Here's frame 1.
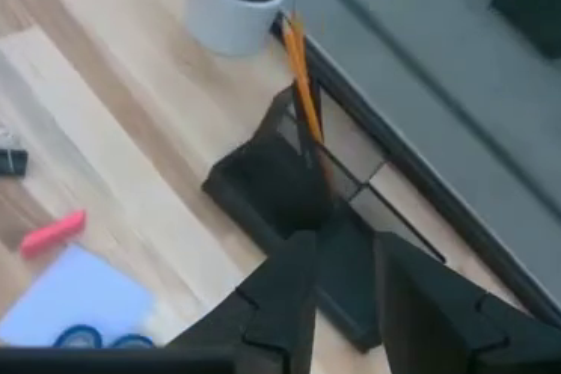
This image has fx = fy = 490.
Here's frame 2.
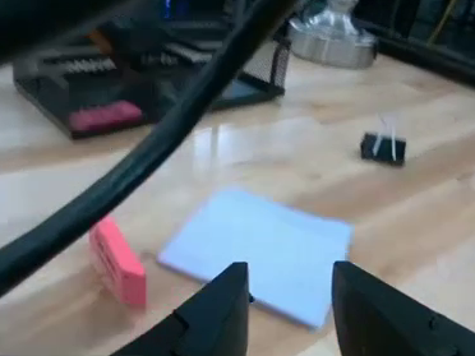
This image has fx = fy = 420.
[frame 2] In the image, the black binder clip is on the right.
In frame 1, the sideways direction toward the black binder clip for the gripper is left.
